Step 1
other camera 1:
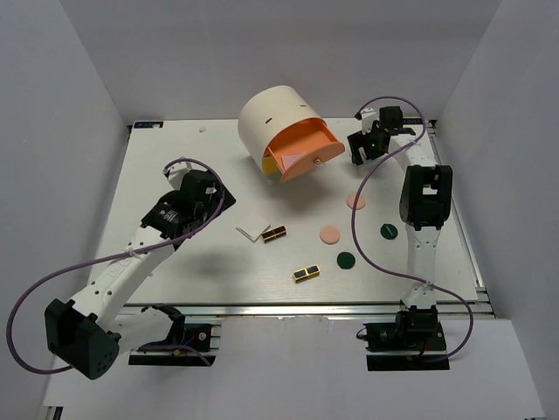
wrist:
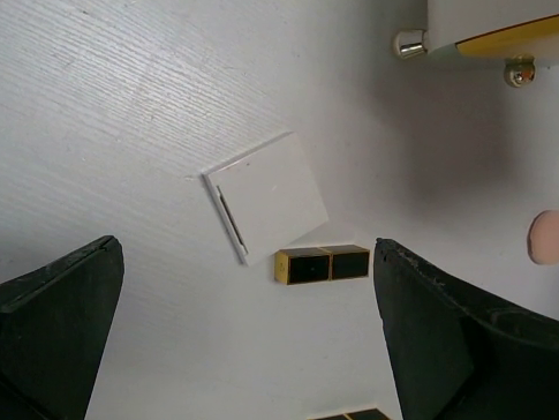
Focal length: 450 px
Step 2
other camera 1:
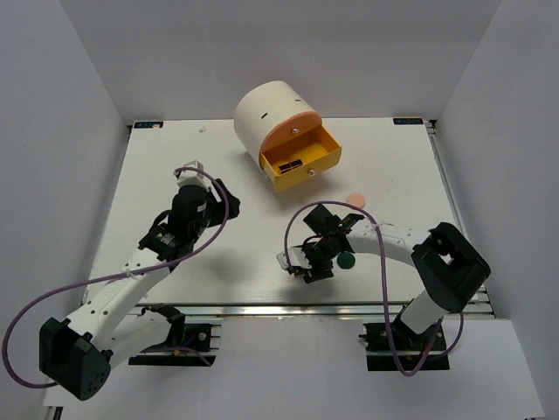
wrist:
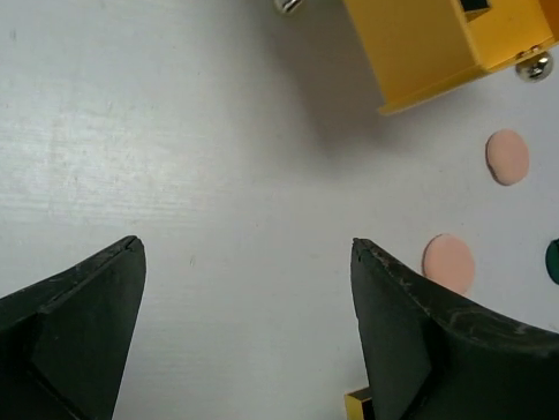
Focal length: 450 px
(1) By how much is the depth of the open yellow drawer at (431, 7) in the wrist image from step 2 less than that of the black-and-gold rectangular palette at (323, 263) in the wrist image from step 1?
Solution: 11.0 cm
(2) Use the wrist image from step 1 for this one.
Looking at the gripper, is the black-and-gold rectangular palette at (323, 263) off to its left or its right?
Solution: right
